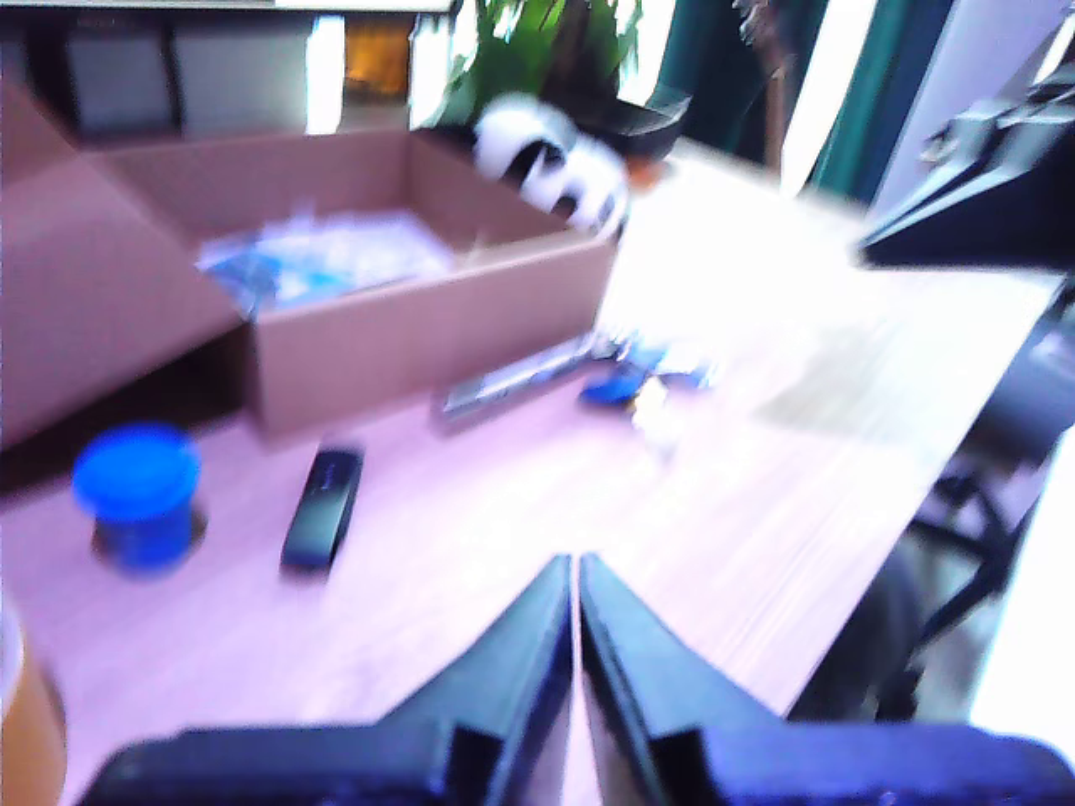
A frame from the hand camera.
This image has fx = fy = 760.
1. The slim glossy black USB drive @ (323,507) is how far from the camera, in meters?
It's about 0.283m away.
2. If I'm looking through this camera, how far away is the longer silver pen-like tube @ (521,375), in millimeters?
I'd say 375mm.
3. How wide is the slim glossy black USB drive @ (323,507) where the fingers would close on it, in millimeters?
20mm
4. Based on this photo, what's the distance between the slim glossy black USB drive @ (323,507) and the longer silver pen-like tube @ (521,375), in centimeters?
Roughly 12.7cm in a straight line.
